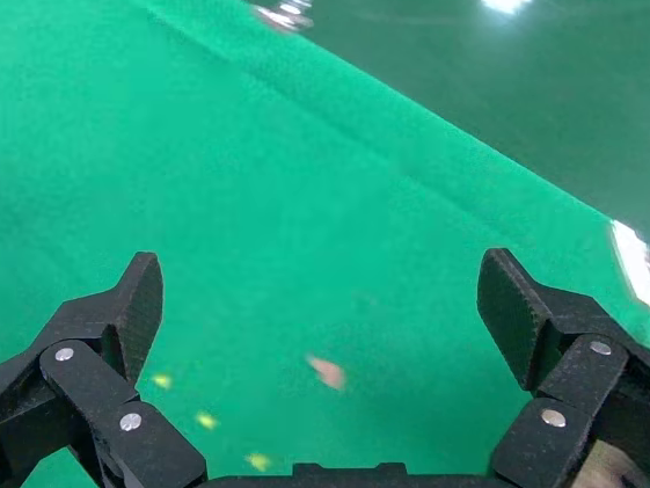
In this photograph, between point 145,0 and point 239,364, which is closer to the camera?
point 239,364

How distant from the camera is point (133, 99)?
653 mm

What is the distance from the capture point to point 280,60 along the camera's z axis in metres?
0.628

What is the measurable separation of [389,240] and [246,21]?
38.0cm

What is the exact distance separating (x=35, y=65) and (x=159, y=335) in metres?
0.495

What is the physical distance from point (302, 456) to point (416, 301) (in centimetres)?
17.1

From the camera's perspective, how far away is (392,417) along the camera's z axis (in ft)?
1.449

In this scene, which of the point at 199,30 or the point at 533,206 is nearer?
the point at 533,206

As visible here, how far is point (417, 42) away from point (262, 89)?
19.2cm

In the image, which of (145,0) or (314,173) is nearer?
(314,173)

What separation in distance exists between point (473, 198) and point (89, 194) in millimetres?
444

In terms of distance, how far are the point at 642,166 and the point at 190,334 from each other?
1.506 feet

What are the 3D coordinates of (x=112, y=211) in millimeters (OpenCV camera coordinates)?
(-253, -39, 583)

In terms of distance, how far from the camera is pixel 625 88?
51.7 cm

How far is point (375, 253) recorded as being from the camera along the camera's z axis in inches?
19.78

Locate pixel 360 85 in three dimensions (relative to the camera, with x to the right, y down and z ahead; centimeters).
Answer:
(4.0, -18.4, 58.7)

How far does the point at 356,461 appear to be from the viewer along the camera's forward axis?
433mm

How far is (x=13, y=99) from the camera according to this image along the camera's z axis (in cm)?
69.9

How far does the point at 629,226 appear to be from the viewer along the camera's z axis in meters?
0.465

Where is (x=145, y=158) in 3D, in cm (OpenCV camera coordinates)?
(-22.3, -10.6, 60.8)

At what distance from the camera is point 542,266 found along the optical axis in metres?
0.466
